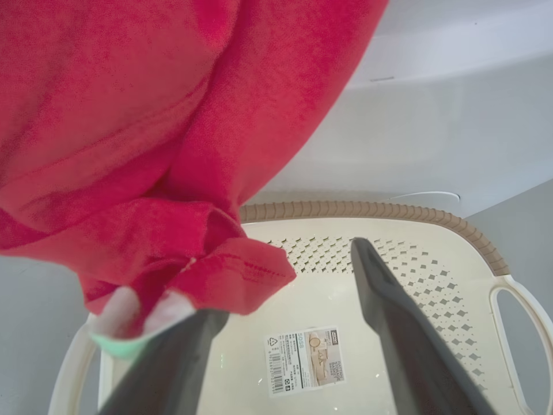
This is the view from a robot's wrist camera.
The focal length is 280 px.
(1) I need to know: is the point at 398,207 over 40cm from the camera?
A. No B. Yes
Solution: A.
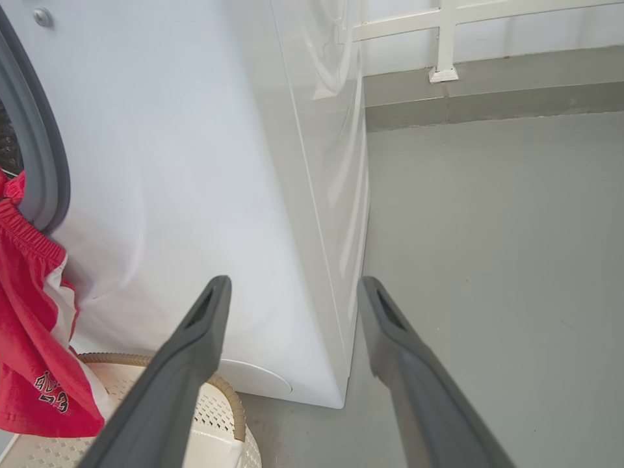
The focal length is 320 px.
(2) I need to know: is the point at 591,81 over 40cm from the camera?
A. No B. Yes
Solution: B.
